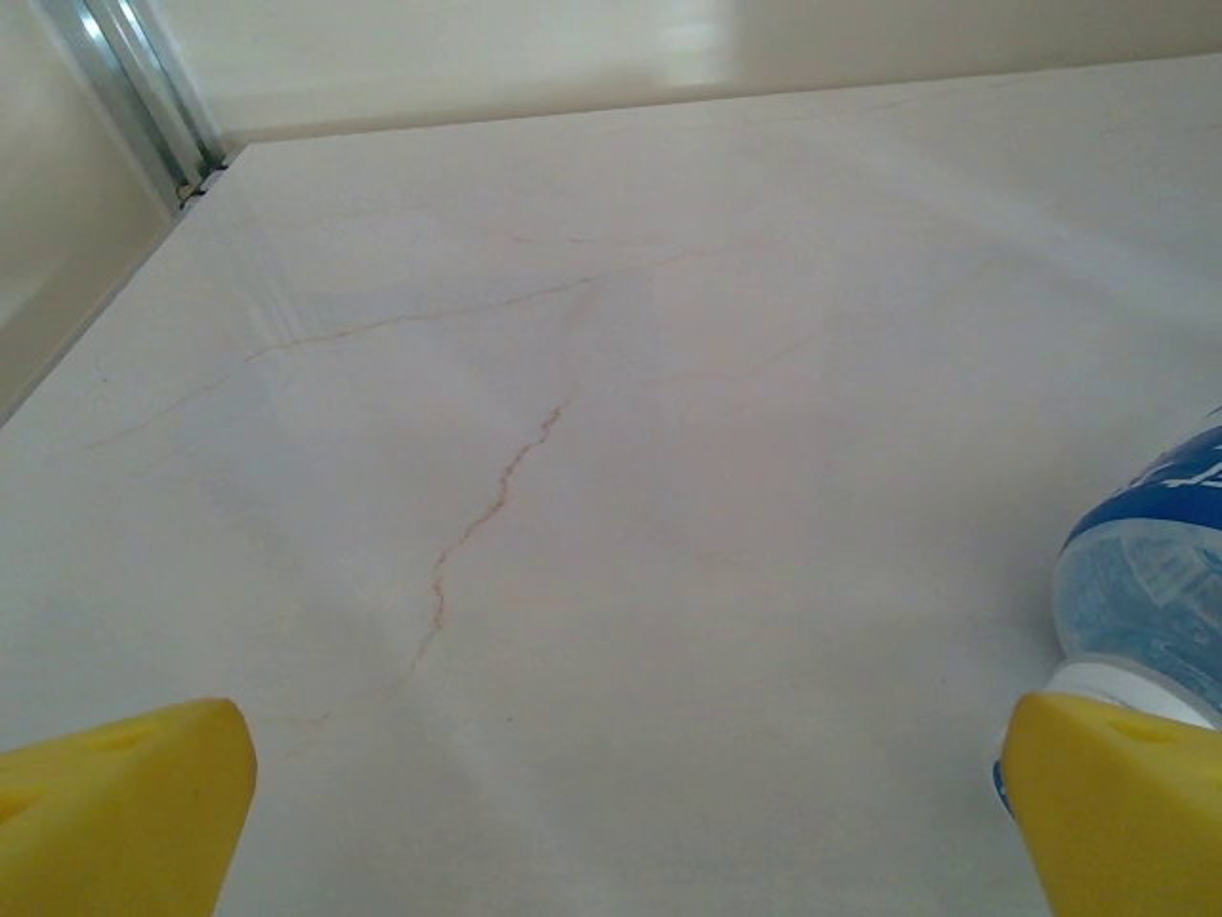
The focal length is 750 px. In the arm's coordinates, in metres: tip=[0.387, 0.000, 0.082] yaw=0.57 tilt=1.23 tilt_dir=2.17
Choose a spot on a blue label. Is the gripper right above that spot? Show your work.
Blue label: pixel (1177, 488)
Spot straight below the gripper: (659, 892)
Offset right in the picture ≈ 0.091 m
Offset up in the picture ≈ 0.042 m
Picture right, in the arm's axes = (cos(yaw), sin(yaw)) = (cos(0.57), sin(0.57)) = (0.842, 0.540)
Picture up, in the arm's axes = (-sin(yaw), cos(yaw)) = (-0.540, 0.842)
Move = offset right × picture right + offset up × picture up = 0.091 × (0.842, 0.540) + 0.042 × (-0.540, 0.842) = (0.054, 0.085) m
Target = tip + move = (0.387, 0.000) + (0.054, 0.085) = (0.441, 0.085) m
Length of the move = √(0.054² + 0.085²) = 0.101 m
Lined up (within 0.02 m)? 0.101 ≥ 0.02, so no
